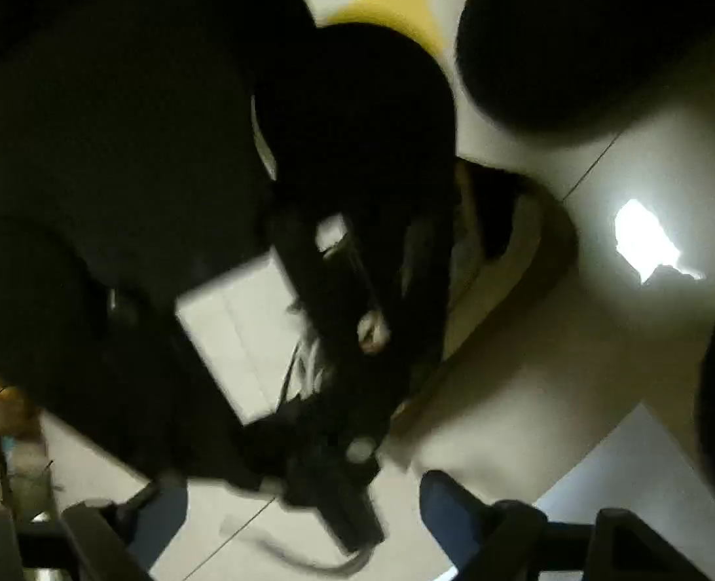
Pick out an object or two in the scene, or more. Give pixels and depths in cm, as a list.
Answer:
- yellow star (407,2): 37.8 cm
- grey shoelace (326,568): 34.3 cm
- dark shoe (571,32): 23.2 cm

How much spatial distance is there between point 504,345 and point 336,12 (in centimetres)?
37.4

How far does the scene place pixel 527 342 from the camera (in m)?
0.269

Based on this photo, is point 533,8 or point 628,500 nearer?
point 628,500

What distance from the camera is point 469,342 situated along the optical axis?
0.969ft

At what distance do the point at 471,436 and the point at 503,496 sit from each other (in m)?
0.042

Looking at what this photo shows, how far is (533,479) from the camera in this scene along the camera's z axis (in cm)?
24.8

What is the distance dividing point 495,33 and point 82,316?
0.274 m

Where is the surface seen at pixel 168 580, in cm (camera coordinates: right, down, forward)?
(-24.5, 37.8, 52.8)

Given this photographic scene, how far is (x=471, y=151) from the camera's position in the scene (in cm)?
31.4

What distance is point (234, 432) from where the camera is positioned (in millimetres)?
119

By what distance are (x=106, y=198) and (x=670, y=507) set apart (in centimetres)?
26.2

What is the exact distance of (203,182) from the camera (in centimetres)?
9.1

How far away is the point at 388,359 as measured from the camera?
0.122 m

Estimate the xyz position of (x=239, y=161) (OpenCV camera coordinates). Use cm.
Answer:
(-2.2, -2.5, 9.0)

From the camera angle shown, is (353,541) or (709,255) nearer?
(353,541)

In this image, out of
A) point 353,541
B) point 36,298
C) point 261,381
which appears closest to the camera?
point 36,298

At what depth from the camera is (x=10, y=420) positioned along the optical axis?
115.5cm
